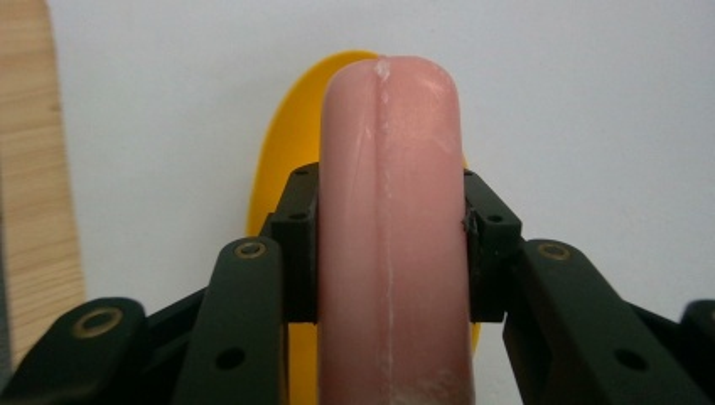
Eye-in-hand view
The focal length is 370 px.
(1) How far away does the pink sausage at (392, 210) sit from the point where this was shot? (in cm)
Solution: about 7.5 centimetres
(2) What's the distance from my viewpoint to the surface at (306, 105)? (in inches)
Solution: about 5.0 inches
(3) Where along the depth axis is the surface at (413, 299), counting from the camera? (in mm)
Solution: about 72 millimetres
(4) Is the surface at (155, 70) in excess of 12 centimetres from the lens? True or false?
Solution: true
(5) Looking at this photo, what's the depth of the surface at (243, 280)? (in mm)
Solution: about 68 millimetres
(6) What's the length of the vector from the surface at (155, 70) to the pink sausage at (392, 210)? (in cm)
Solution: about 16.6 centimetres
